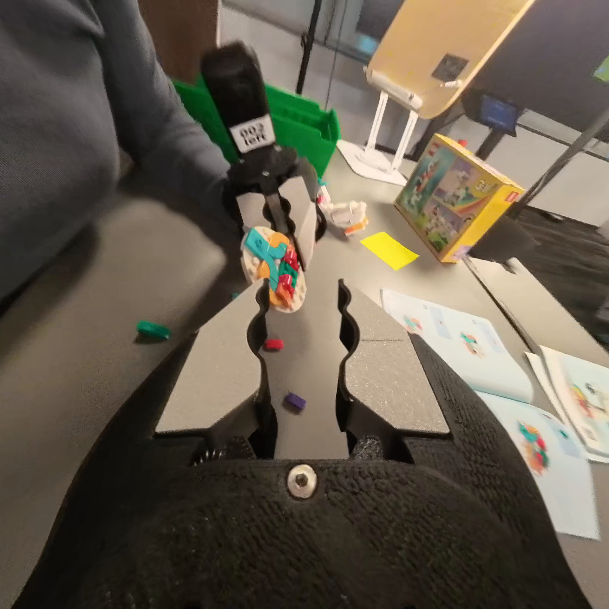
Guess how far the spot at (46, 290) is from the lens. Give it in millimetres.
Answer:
~223 millimeters
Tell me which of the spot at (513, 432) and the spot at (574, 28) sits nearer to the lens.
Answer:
the spot at (513, 432)
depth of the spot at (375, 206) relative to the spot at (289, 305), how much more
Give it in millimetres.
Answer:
~362 millimeters
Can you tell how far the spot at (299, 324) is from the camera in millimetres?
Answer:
~277 millimeters
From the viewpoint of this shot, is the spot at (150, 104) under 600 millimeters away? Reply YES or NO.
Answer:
YES
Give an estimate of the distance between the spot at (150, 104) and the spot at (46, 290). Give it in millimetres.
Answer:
~242 millimeters
